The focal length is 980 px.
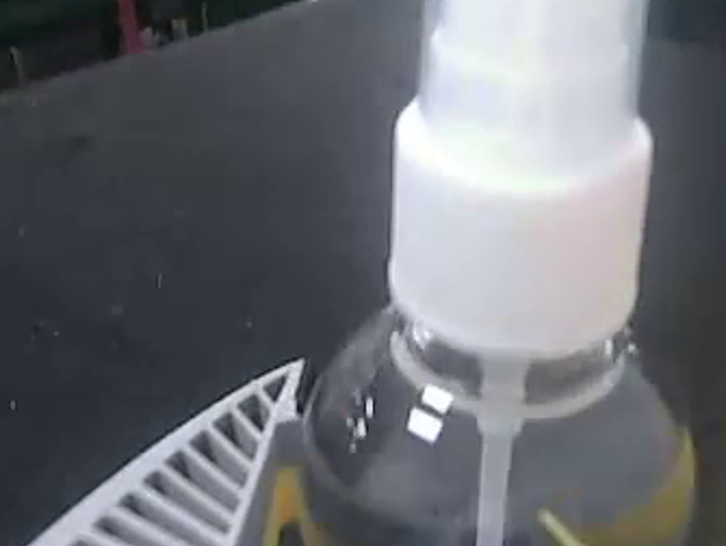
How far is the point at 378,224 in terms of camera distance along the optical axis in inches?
13.11

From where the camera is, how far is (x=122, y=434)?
0.820 ft

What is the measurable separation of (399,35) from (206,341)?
26.3 centimetres

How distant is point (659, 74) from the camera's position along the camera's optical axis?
0.432 meters

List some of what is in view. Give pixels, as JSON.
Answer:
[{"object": "clear bottle", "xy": [486, 492]}]

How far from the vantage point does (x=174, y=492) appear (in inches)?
4.12

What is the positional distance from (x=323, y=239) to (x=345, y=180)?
4.2 cm

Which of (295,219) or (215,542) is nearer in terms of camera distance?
(215,542)

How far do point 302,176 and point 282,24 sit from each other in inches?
7.10

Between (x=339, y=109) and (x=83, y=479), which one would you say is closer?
(x=83, y=479)

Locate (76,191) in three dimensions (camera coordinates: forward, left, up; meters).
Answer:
(0.362, 0.103, 0.030)

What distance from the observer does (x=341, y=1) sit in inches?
21.51

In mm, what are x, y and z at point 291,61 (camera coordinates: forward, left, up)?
(466, 34, 101)

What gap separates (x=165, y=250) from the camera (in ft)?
1.063

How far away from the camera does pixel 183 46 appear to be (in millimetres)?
491

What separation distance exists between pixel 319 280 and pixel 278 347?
0.113ft

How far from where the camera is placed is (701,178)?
0.348 meters

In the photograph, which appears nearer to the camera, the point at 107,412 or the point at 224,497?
the point at 224,497
